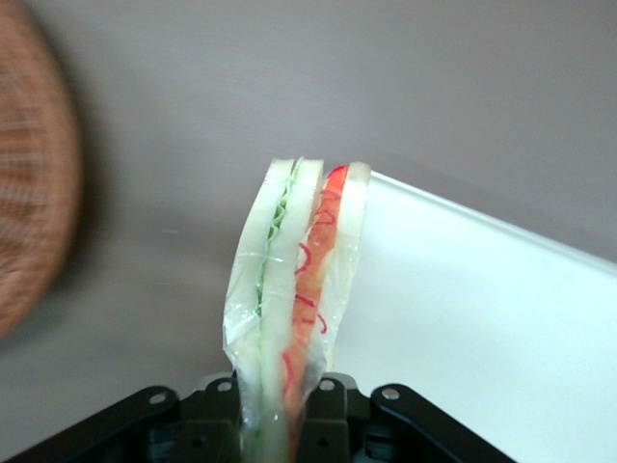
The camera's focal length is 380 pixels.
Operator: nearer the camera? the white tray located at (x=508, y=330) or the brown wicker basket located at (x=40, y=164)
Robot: Going with the brown wicker basket.
